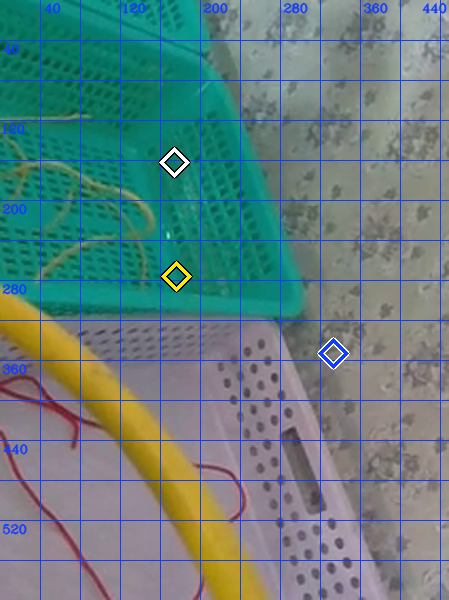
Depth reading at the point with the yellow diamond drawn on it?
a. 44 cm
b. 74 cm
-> b
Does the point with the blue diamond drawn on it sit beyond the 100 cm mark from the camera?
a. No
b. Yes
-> a
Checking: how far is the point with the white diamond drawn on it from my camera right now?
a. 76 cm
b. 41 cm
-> a
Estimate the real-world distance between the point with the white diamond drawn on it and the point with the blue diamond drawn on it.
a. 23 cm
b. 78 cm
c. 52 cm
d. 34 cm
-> a
